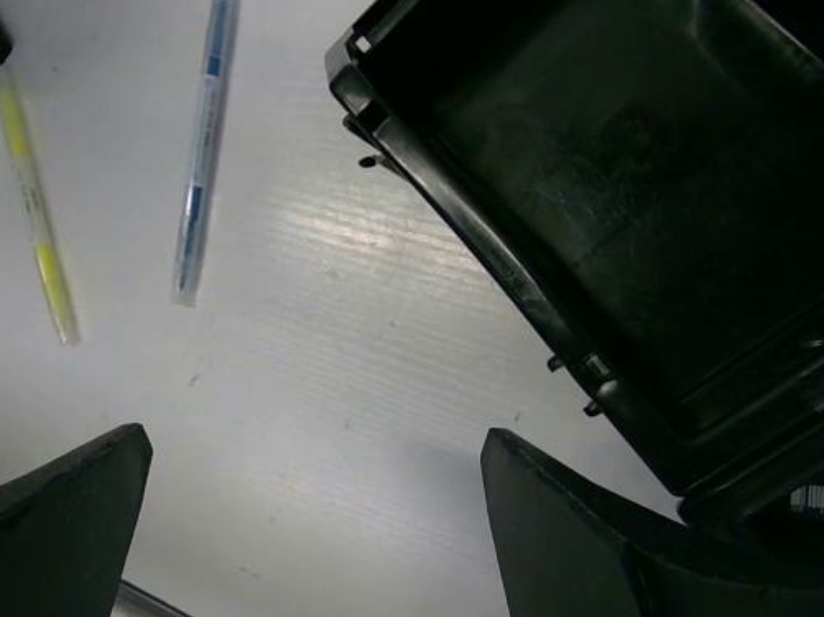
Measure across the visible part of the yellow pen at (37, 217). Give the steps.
Real span: about 15.6 cm
Edges: (0, 67), (69, 343)
Apparent span = sqrt((69 - 0)^2 + (343 - 67)^2) = 284 px
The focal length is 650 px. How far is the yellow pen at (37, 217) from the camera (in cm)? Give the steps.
Depth = focal length * real span / apparent span = 650 * 15.6 / 284 = 35.7 cm
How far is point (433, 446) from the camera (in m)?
0.251
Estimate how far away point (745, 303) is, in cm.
20.5
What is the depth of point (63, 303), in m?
0.329
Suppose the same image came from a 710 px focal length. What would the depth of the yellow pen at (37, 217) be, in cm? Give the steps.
Depth = focal length * real span / apparent span = 710 * 15.6 / 284 = 39.0 cm
